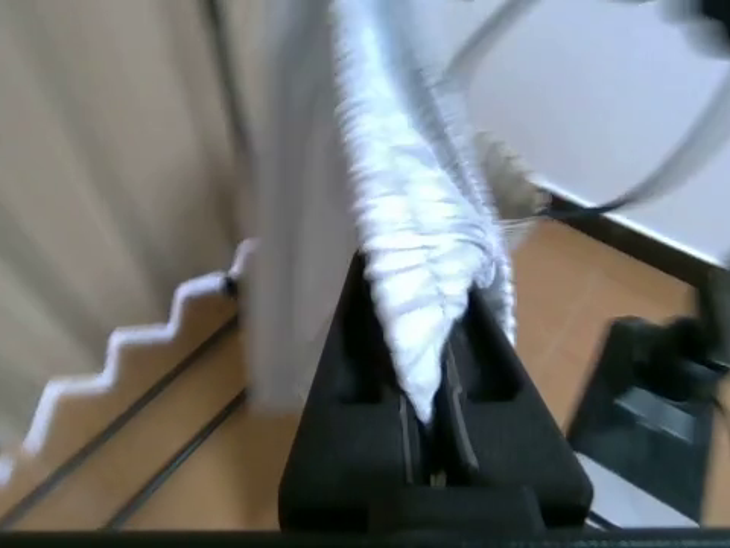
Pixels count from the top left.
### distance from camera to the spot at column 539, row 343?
4.0 ft

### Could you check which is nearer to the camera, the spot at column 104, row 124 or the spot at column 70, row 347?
the spot at column 104, row 124

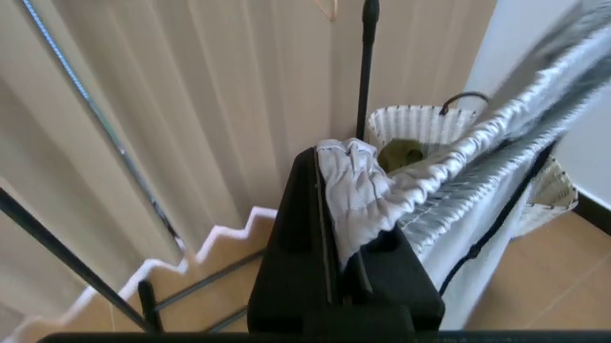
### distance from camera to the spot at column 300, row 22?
2.8 ft

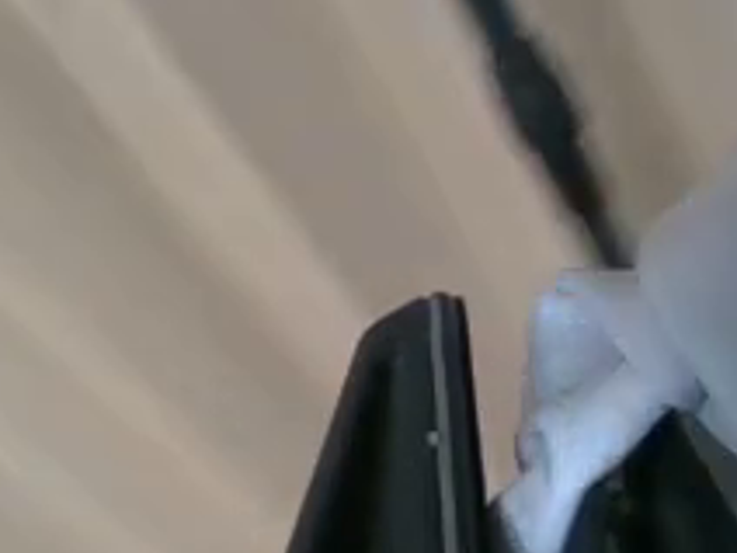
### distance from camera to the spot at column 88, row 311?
3.2 ft

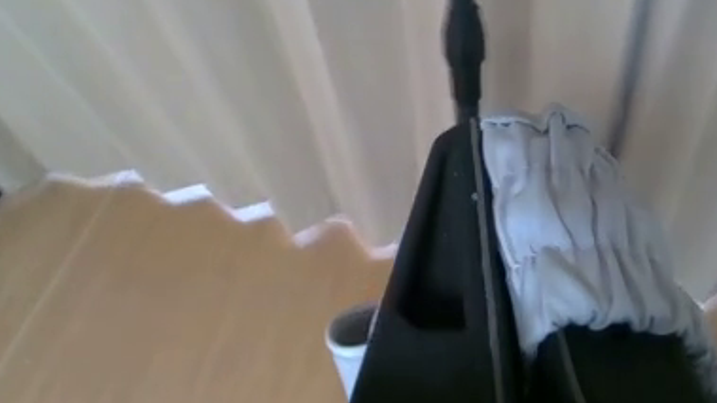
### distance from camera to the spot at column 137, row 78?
3.7 ft

